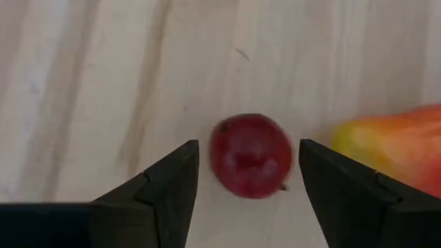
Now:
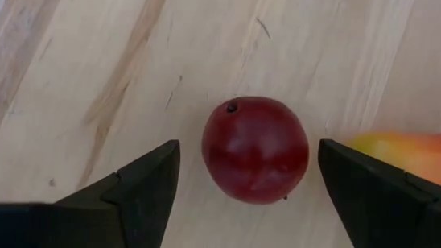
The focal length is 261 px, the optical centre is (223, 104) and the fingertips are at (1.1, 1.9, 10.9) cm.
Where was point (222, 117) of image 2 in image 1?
[219, 136]
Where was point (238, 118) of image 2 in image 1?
[230, 135]
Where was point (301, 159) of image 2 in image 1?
[286, 159]
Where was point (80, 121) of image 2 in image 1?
[115, 158]
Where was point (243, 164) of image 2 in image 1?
[240, 169]
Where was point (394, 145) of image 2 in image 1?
[368, 129]
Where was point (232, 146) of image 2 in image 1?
[229, 156]
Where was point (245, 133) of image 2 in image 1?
[237, 146]
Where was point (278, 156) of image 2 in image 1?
[267, 159]
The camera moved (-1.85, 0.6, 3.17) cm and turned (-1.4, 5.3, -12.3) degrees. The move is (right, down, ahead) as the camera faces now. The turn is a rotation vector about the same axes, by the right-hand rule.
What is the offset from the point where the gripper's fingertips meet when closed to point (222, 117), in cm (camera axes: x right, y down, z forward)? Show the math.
Match in image 1: (219, 136)
Lens distortion: small
Corrected for the turn = (219, 136) rotated by (1.4, -5.3, 12.3) degrees = (189, 126)
Parallax in x = 189 - 222 = -33 px
Pixels from centre = 189 - 223 = -34 px
Depth = (focal length * move right - pixels from centre * move ahead) / parallax = (261 * (-1.85) - (-34) * 3.17) / (-33) = (-482.85 - (-107.78)) / (-33) = -375.07 / (-33) = 11.4 cm
Right of the camera = (x - centre x) * depth / focal length = (222 - 223) * 11.4 / 261 = 0.0 cm
Down from the camera = (y - centre y) * depth / focal length = (117 - 104) * 11.4 / 261 = 0.6 cm
From the fingertips = (right, down, depth) - fingertips = (0.0, 0.6, 11.4) - (1.1, 1.9, 10.9) = (-1.1, -1.3, 0.5) cm
If I closed now, would that point be between the fingertips? maybe
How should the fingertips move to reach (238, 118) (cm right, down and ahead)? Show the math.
Match in image 1: (230, 135)
Lens distortion: small
Corrected for the turn = (230, 135) rotated by (1.4, -5.3, 12.3) degrees = (200, 127)
Parallax in x = 200 - 238 = -38 px
Pixels from centre = 200 - 223 = -23 px
Depth = (focal length * move right - pixels from centre * move ahead) / parallax = (261 * (-1.85) - (-23) * 3.17) / (-38) = (-482.85 - (-72.91)) / (-38) = -409.94 / (-38) = 10.8 cm
Right of the camera = (x - centre x) * depth / focal length = (238 - 223) * 10.8 / 261 = 0.6 cm
Down from the camera = (y - centre y) * depth / focal length = (118 - 104) * 10.8 / 261 = 0.6 cm
From the fingertips = (right, down, depth) - fingertips = (0.6, 0.6, 10.8) - (1.1, 1.9, 10.9) = (-0.5, -1.3, -0.1) cm
If I closed now, would that point be between the fingertips? maybe
